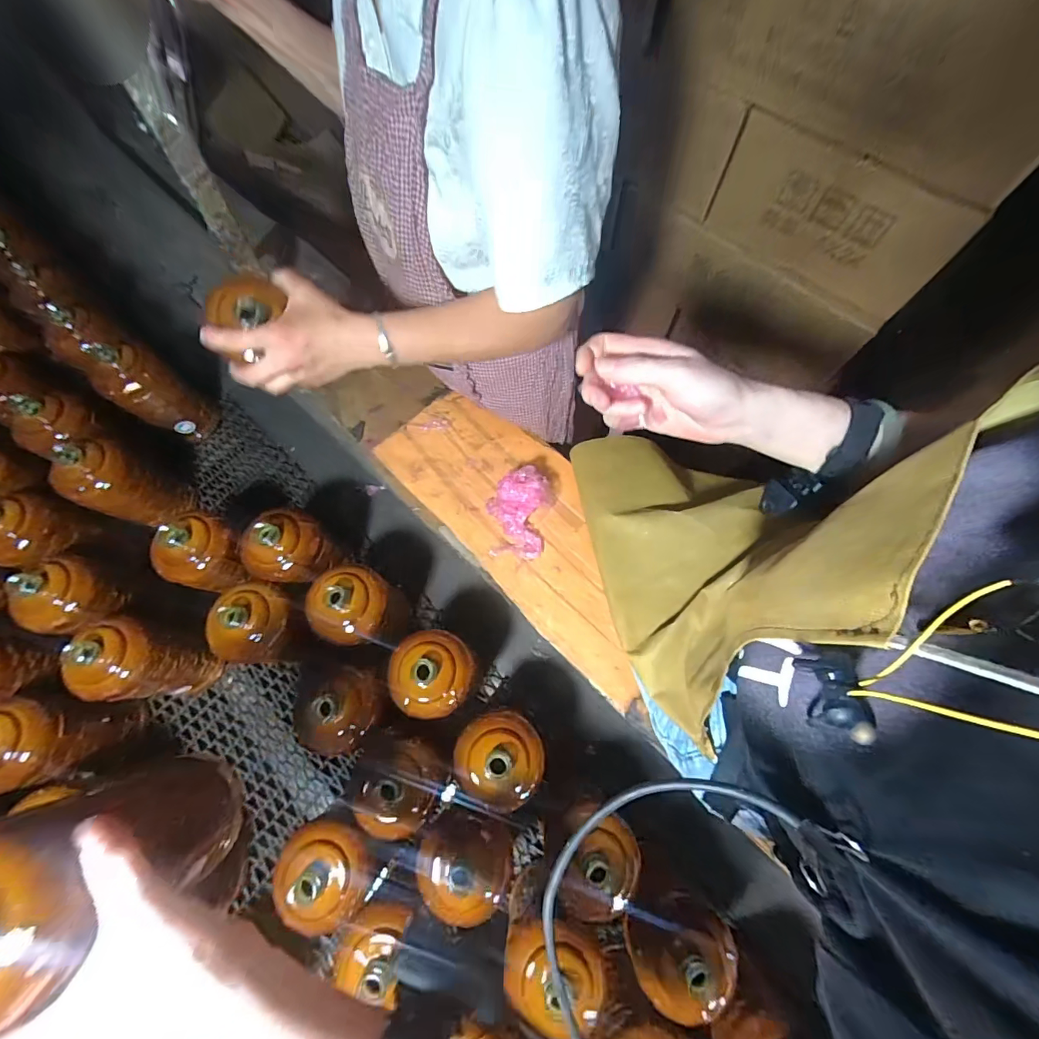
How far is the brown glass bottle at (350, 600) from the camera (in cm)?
56.9
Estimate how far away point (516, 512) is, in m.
0.642
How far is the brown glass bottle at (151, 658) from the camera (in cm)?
54.9
